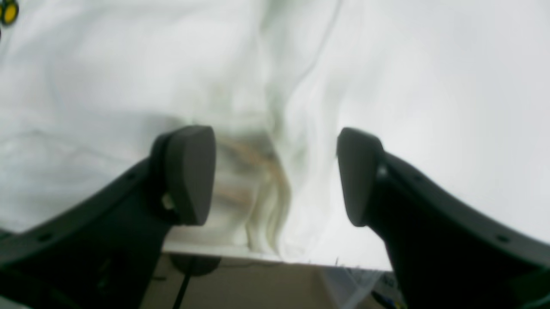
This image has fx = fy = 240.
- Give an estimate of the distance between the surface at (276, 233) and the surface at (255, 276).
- 963 millimetres.
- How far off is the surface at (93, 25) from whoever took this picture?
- 197 millimetres.
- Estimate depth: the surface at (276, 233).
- 220 millimetres.
